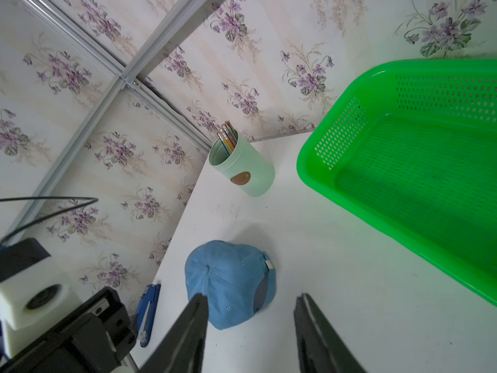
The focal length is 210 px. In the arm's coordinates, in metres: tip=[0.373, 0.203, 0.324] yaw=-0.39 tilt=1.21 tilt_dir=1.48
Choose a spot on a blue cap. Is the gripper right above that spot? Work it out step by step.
Blue cap: pixel (229, 272)
Going straight down, the gripper lands at: (387, 340)
Offset right in the picture ~ -0.218 m
Offset up in the picture ~ 0.101 m
Picture right, in the arm's axes = (cos(yaw), sin(yaw)) = (cos(-0.39), sin(-0.39)) = (0.925, -0.380)
Picture up, in the arm's axes = (-sin(yaw), cos(yaw)) = (0.380, 0.925)
Move = offset right * picture right + offset up * picture up = -0.218 * (0.925, -0.380) + 0.101 * (0.380, 0.925) = (-0.163, 0.176) m
Target = tip + move = (0.373, 0.203) + (-0.163, 0.176) = (0.210, 0.379) m
Length of the move = sqrt((-0.163)**2 + 0.176**2) = 0.240 m
Lined up (within 0.02 m)? 0.240 >= 0.02, so no
